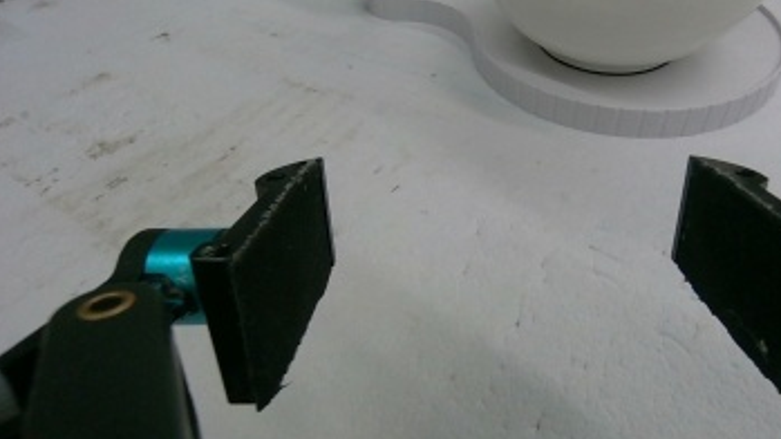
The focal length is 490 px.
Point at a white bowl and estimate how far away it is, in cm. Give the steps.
Pixel: (612, 25)
Opposite edges: (502, 10), (753, 10)
Size in pixels = 753 - 502 = 251 px
Real size ≈ 10.4 cm
Depth = focal length × real size / size in pixels = 490 × 10.4 / 251 = 20.3 cm
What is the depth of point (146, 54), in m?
0.295
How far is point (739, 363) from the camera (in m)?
0.146
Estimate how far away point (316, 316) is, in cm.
16.3
